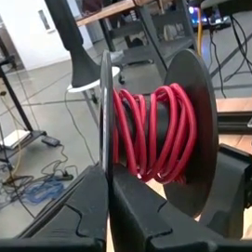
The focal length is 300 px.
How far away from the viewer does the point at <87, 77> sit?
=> 206.5cm
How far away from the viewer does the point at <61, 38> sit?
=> 198.0cm
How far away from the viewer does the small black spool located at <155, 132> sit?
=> 13.8cm
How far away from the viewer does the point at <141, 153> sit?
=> 13.5cm
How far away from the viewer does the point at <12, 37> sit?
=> 531.7cm
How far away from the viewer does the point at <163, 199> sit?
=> 8.0cm
